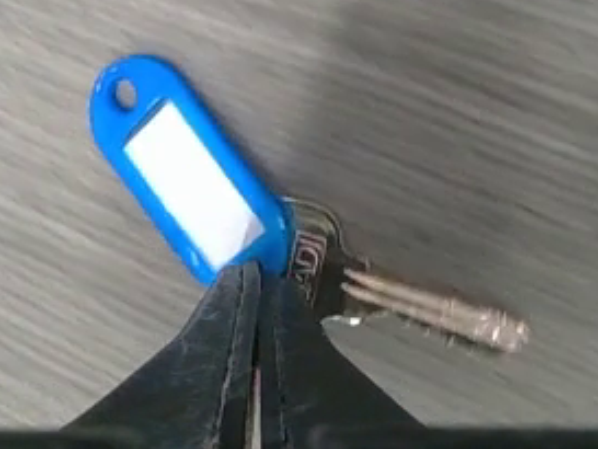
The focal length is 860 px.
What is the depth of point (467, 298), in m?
0.141
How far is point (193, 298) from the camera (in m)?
0.163
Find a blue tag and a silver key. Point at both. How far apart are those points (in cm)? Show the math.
Blue tag: pixel (209, 204), depth ≈ 15.0 cm
Silver key: pixel (336, 281), depth ≈ 14.7 cm
Gap across the image ≈ 2.6 cm
Depth gap = 15.0 − 14.7 = 0.3 cm
Distance = √(gap across the image² + depth gap²) = √(2.6² + 0.3²) = 2.6 cm
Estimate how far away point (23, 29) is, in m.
0.161
